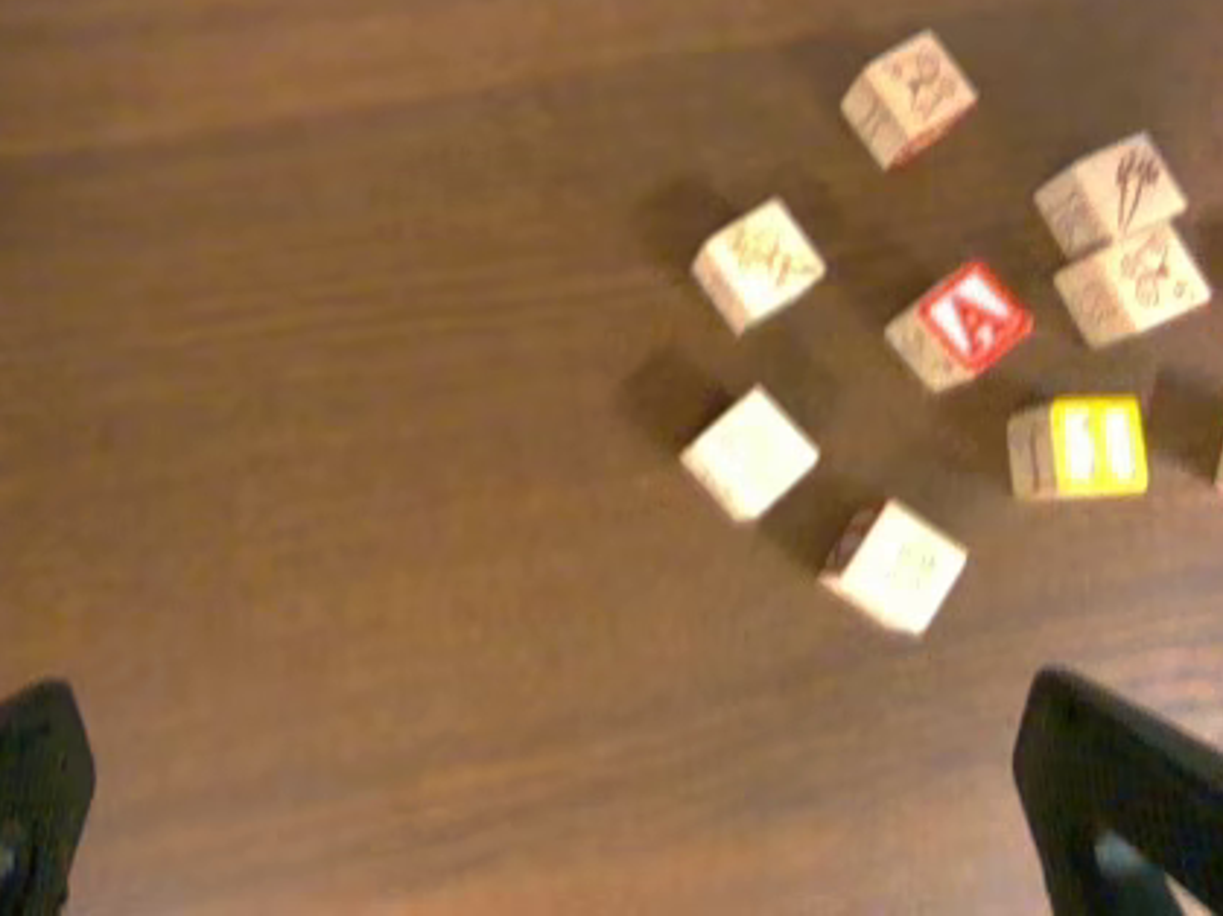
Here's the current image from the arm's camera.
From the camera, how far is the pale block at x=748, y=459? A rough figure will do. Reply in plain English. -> The z-distance from the camera to the pale block at x=748, y=459 is 12 in.
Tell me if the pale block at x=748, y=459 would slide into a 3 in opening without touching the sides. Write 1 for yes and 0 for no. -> 1
